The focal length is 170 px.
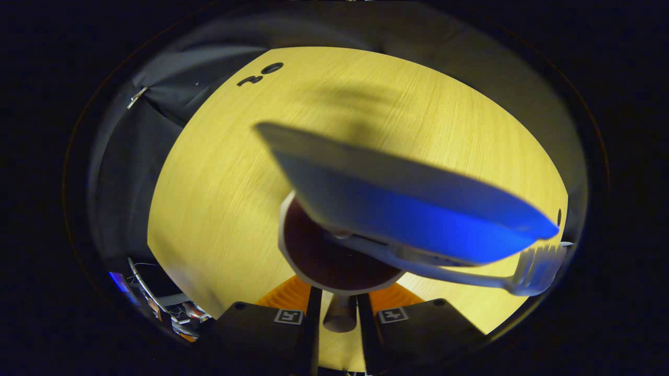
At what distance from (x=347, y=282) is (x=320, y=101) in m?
0.27

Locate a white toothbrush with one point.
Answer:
(538, 267)

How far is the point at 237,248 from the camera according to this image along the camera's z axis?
204 millimetres

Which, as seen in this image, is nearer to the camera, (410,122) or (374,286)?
(374,286)

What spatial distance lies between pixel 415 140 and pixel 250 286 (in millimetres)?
337

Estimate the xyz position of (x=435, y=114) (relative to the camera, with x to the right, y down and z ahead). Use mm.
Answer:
(157, -138, 200)

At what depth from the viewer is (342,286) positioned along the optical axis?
0.254ft

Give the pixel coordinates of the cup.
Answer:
(334,264)

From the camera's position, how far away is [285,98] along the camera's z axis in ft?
0.77

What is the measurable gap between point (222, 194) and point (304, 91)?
23.4 centimetres

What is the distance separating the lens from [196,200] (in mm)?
224

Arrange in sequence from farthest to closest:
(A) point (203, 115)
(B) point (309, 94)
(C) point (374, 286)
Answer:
(A) point (203, 115), (B) point (309, 94), (C) point (374, 286)

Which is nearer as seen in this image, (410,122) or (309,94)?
(410,122)

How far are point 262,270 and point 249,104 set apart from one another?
12.72 inches

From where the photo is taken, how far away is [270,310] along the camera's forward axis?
6.3 cm

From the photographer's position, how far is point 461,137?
0.19 metres

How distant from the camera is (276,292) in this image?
0.09m

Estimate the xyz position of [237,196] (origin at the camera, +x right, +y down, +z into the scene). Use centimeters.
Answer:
(-14.1, 0.5, 21.5)

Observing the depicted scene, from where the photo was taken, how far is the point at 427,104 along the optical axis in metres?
0.20
